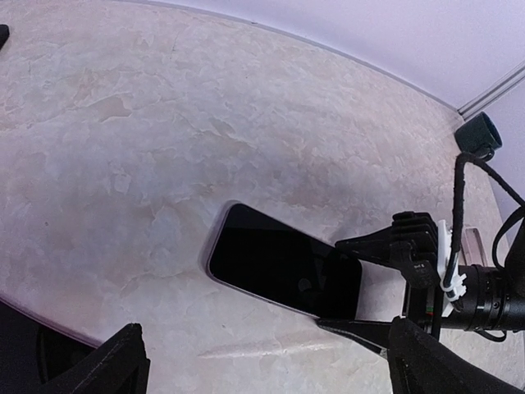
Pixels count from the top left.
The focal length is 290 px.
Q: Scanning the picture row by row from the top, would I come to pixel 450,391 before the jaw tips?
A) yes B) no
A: B
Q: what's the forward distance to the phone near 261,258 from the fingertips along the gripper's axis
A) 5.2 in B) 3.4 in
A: A
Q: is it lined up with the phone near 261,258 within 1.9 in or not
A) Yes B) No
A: B
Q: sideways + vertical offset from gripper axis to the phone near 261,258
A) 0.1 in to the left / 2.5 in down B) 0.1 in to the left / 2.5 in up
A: A
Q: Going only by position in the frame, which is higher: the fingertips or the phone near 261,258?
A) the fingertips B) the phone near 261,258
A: B
